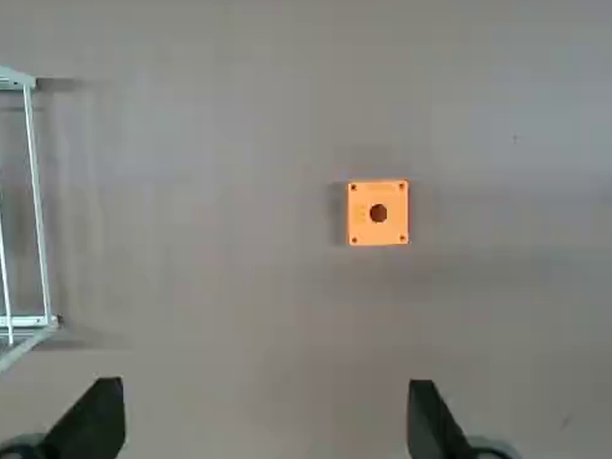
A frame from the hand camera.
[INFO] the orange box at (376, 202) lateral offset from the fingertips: Right: 10 cm.
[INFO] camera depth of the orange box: 58 cm.
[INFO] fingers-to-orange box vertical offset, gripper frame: Up: 3 cm.
